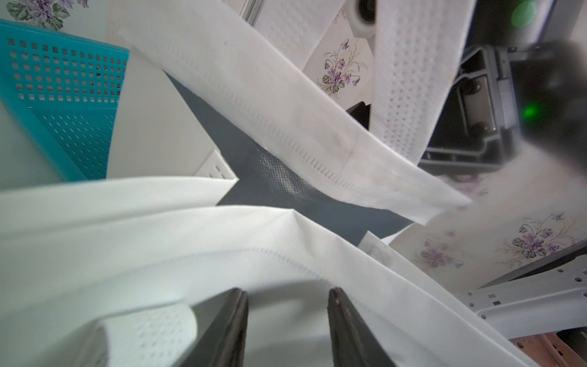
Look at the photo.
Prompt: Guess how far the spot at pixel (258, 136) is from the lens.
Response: 8.2 cm

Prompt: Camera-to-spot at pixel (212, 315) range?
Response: 8.6 cm

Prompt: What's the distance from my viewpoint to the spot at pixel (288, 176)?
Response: 9.2 cm

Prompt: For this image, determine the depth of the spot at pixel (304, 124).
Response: 7.9 cm

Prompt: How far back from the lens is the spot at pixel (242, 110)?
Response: 7.9 cm

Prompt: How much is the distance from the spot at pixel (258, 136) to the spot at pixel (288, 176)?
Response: 2.1 cm

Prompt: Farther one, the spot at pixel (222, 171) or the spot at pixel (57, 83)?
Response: the spot at pixel (57, 83)

